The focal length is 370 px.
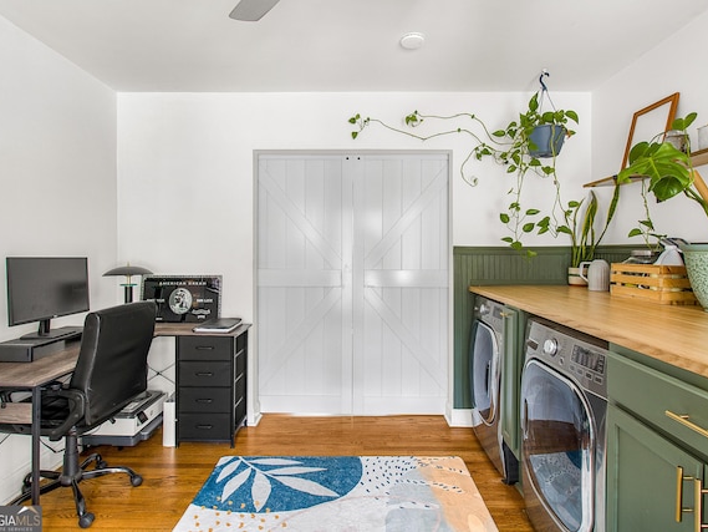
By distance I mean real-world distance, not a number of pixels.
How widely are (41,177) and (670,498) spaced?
3.14 metres

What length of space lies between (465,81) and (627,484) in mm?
2490

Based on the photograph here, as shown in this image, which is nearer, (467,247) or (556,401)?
(556,401)

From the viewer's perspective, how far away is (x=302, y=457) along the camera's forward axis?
2.35 metres

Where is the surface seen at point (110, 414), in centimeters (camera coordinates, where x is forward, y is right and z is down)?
(189, -124, 76)

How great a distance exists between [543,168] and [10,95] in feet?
10.7

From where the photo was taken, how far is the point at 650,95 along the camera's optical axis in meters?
2.17

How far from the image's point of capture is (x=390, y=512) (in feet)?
6.09

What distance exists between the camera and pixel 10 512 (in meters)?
1.70

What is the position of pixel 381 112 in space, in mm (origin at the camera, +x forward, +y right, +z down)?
(2803, 213, -1173)

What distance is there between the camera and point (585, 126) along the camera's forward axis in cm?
274

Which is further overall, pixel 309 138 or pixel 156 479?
pixel 309 138

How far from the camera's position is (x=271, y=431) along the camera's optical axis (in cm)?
271

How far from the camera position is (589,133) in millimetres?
2741

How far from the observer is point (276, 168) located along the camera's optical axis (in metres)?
2.96

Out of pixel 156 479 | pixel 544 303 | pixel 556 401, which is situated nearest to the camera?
pixel 556 401

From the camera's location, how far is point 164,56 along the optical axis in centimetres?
232

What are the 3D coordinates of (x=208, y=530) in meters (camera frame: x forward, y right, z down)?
(1.76, -0.69, 1.25)

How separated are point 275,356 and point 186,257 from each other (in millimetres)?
1053

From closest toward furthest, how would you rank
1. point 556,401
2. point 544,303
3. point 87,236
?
point 556,401 → point 544,303 → point 87,236

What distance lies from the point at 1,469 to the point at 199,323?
4.11 ft

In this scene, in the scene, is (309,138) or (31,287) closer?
(31,287)

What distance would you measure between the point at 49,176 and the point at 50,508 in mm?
1843
